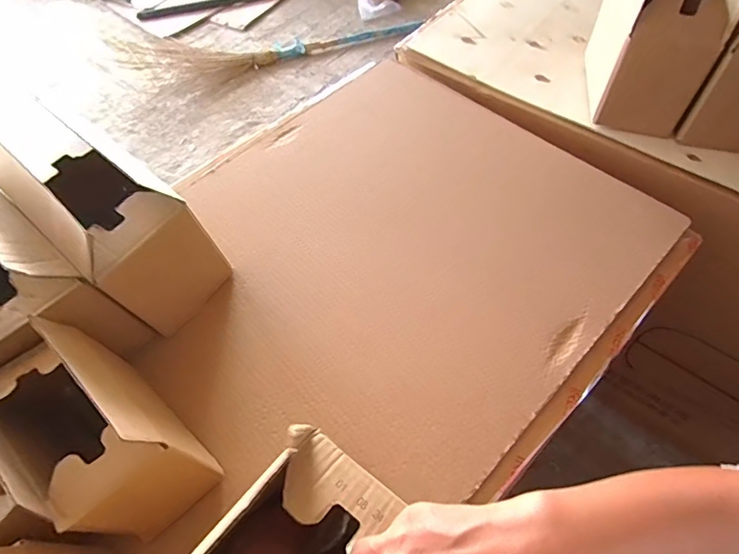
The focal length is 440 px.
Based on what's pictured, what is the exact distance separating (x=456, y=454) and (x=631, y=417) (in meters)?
0.961

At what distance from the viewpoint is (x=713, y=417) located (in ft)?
3.280

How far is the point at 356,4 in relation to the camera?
2500 mm

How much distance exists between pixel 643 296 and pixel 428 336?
0.990 feet

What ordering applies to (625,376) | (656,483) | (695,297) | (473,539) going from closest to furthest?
1. (473,539)
2. (656,483)
3. (695,297)
4. (625,376)

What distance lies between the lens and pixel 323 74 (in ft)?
7.255

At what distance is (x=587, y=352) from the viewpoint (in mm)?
544

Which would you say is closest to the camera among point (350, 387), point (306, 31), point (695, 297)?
point (350, 387)

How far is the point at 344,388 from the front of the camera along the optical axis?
0.568 m

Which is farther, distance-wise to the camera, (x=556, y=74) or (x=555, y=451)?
(x=555, y=451)

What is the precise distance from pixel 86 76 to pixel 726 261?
8.711ft

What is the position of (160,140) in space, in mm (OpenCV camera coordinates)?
(-911, -603, 2058)

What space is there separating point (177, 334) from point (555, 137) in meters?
0.715

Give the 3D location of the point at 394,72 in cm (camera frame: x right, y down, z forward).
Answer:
(5.2, -40.0, 86.2)

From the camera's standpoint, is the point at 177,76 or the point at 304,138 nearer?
the point at 304,138

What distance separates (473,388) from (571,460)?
83.5cm

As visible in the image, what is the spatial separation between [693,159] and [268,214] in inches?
27.88

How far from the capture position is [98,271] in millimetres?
510

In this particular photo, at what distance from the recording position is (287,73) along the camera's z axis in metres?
2.240

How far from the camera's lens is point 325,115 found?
2.709 ft

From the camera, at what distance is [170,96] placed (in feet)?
7.188

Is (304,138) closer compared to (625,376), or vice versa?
(304,138)

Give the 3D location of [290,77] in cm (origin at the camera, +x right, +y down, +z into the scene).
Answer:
(-37.9, -98.4, 223.1)
